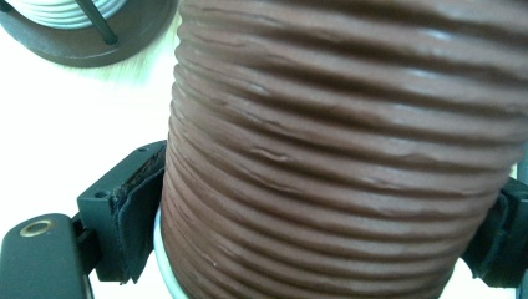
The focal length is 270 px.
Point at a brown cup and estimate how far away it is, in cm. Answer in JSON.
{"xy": [349, 150], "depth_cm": 4.4}
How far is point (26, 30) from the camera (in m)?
0.161
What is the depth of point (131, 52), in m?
0.173
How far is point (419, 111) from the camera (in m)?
0.042
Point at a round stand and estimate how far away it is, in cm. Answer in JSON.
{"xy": [87, 37], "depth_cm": 16.3}
